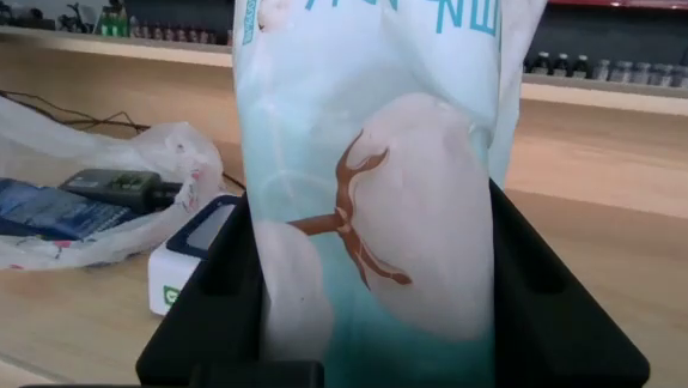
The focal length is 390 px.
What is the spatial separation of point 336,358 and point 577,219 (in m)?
0.568

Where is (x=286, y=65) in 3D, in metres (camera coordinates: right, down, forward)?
(-0.012, -0.028, 0.085)

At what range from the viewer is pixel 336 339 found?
0.079 meters

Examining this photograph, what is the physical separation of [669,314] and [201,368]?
47.1 centimetres

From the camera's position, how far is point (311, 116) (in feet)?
0.270

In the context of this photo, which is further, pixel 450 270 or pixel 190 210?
pixel 190 210

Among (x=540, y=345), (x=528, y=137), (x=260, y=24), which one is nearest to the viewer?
(x=540, y=345)

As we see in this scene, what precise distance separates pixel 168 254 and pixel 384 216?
274 mm

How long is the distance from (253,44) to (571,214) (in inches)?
23.08

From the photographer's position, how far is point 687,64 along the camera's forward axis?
5.573 ft

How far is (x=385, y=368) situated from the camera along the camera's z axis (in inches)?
3.09

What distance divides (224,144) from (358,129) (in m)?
0.712

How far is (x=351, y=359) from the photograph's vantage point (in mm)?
79

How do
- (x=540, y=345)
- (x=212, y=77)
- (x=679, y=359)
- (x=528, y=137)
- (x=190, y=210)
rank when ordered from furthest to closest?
(x=212, y=77)
(x=528, y=137)
(x=190, y=210)
(x=679, y=359)
(x=540, y=345)

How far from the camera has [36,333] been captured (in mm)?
304

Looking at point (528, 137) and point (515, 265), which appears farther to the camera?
point (528, 137)

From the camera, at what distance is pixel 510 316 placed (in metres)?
0.078

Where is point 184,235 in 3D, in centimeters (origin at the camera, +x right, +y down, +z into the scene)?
(-13.3, 3.5, 32.9)

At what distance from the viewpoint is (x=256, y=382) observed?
6.1 centimetres

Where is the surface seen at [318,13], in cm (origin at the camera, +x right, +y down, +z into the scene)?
(-0.5, -3.9, 8.5)

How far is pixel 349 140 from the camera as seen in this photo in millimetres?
81

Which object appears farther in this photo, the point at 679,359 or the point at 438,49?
the point at 679,359

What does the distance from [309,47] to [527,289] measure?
6.8 centimetres
